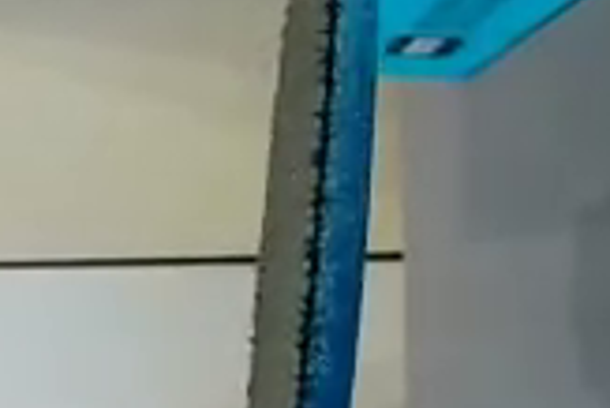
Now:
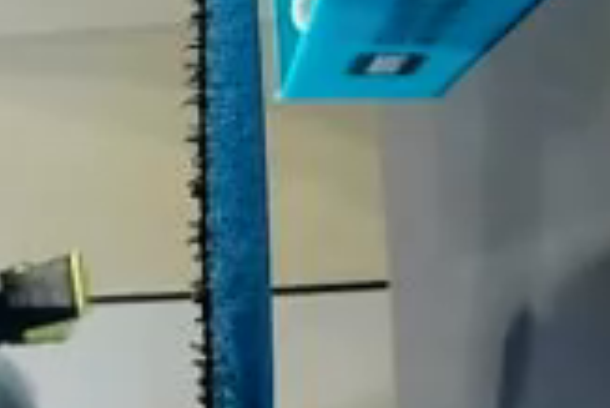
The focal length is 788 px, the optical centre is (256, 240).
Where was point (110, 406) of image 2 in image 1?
[111, 369]
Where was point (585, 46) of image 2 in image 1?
out of view
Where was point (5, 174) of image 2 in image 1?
[10, 134]
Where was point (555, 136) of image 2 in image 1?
[595, 130]
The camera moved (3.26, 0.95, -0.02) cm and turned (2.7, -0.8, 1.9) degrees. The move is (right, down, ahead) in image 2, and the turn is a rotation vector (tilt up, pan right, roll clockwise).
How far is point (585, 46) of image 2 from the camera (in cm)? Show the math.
In image 1: out of view, so can't triangulate
Estimated depth ~ 40.9 cm
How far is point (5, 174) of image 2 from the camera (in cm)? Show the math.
In image 1: (10, 134)
Lens distortion: too large to triangulate
Estimated depth ~ 168.5 cm
